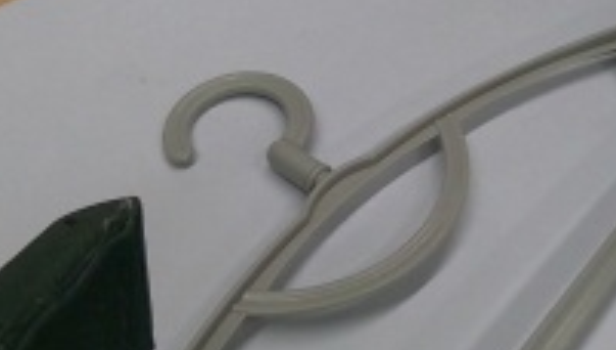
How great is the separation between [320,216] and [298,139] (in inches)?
1.62

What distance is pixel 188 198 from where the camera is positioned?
268 millimetres

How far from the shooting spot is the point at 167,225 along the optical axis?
0.259m

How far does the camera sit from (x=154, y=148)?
0.933 feet

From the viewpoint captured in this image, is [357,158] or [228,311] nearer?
[228,311]

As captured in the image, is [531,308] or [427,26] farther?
[427,26]

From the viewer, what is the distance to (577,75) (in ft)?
1.001

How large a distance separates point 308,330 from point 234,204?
6.2 centimetres

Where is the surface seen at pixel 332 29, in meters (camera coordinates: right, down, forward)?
(0.012, -0.071, 0.330)

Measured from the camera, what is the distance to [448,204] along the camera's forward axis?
0.822 feet

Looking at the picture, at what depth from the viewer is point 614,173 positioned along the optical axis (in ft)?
0.878

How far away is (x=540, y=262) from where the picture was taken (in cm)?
24.3

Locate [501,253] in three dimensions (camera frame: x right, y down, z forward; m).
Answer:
(0.073, 0.029, 0.246)

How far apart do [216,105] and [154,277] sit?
88mm

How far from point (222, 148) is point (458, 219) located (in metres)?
0.102

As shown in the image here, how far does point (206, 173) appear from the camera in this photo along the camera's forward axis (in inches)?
10.82

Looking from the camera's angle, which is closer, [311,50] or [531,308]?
[531,308]
